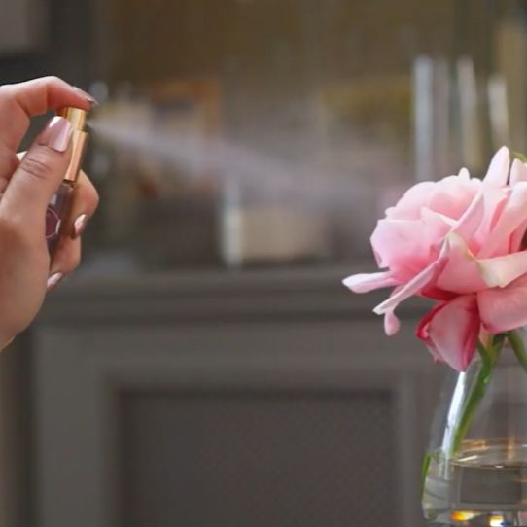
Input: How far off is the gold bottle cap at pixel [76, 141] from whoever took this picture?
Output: The gold bottle cap at pixel [76, 141] sits about 86.9 cm away.
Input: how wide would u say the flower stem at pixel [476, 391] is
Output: I'd estimate 0.6 cm.
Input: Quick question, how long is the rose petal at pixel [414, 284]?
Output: Roughly 4.3 cm.
